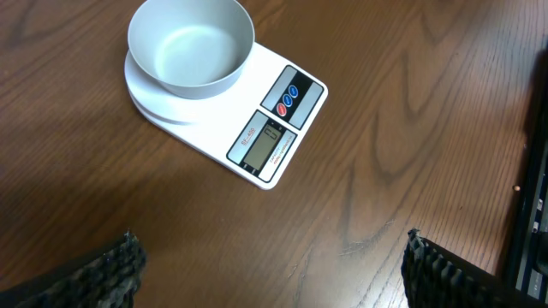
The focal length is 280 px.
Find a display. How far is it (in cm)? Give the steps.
Position in the image: (261, 149)
Opposite edges: (251, 165), (274, 128)
Size in the image = √((274 - 251)² + (165 - 128)²) = 44 px
Physical size ≈ 5.1 cm
Distance from the camera = focal length × physical size / size in the image = 280 × 5.1 / 44 = 32.5 cm
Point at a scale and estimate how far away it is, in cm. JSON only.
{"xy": [244, 125], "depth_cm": 31.2}
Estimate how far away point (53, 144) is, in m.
0.303
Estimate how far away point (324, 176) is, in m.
0.327
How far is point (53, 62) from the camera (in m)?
0.333
